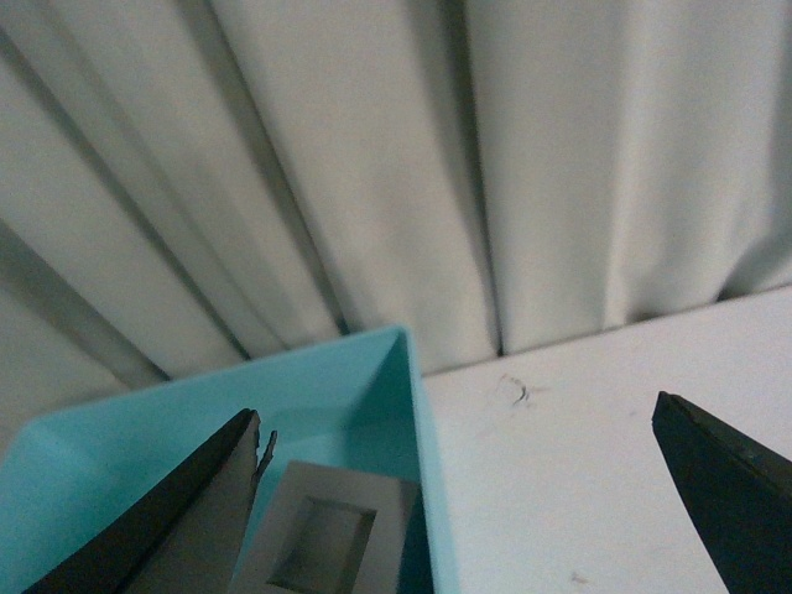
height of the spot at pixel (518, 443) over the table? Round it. Around 0.00 m
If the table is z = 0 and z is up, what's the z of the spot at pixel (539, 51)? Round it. Around 0.26 m
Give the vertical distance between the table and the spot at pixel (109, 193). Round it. Around 0.24 m
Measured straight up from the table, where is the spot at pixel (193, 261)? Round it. Around 0.19 m
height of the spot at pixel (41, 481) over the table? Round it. Around 0.07 m
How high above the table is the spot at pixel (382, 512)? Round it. Around 0.09 m
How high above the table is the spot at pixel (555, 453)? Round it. Around 0.00 m
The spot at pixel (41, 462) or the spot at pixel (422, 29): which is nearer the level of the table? The spot at pixel (41, 462)
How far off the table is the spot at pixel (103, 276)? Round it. Around 0.20 m
